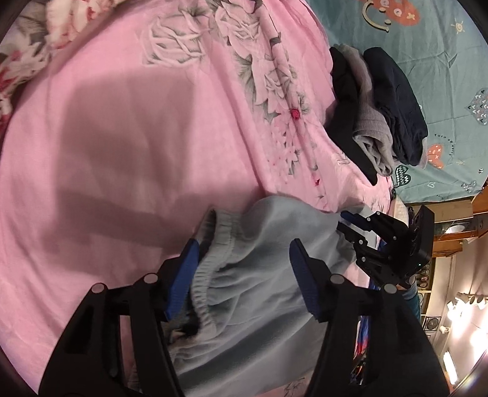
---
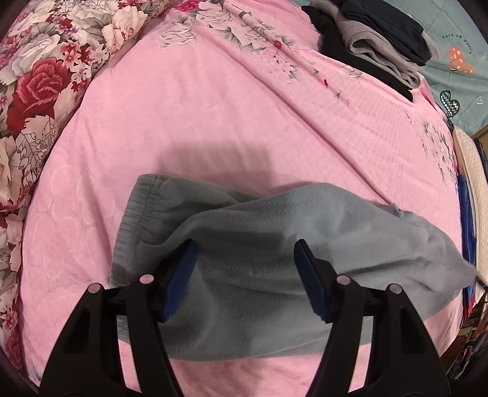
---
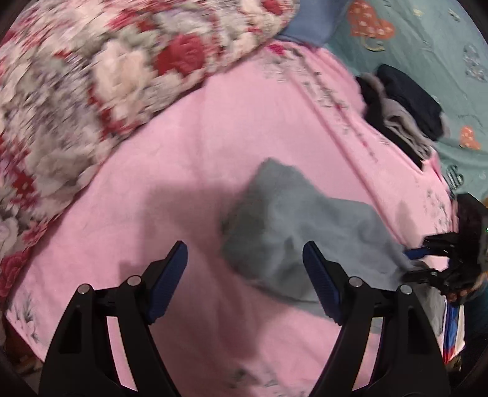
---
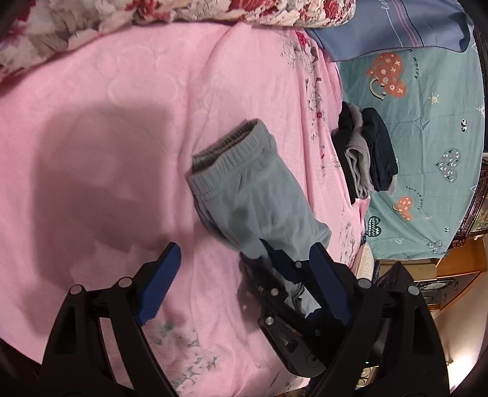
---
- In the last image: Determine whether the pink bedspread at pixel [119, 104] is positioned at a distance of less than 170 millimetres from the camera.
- Yes.
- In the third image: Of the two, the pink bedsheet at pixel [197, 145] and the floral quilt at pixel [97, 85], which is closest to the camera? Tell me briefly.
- The floral quilt is in front.
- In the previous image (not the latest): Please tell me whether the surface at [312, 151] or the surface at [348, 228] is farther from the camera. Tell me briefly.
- The surface at [312, 151] is farther.
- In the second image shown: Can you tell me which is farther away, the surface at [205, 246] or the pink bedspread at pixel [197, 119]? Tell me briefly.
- Probably the pink bedspread at pixel [197, 119].
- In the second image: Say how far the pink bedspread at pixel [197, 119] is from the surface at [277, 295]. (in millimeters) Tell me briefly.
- Around 161 millimetres, point to point.
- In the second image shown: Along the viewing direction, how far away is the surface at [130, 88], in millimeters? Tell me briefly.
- Depth: 153 millimetres.
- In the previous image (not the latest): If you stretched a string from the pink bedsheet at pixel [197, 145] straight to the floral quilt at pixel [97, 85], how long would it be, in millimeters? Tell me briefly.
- Straight line: 119 millimetres.
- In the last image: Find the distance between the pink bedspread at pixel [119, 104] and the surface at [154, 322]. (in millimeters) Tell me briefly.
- About 145 millimetres.
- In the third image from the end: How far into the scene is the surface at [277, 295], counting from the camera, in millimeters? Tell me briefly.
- Maybe 127 millimetres.
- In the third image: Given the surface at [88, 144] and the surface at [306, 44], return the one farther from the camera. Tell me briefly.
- Farther: the surface at [306, 44]
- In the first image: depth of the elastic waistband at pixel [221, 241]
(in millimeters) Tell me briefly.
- The depth is 125 millimetres.
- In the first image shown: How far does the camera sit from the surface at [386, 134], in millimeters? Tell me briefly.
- Roughly 226 millimetres.
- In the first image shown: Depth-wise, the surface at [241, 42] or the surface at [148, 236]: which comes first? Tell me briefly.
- The closer one is the surface at [148, 236].
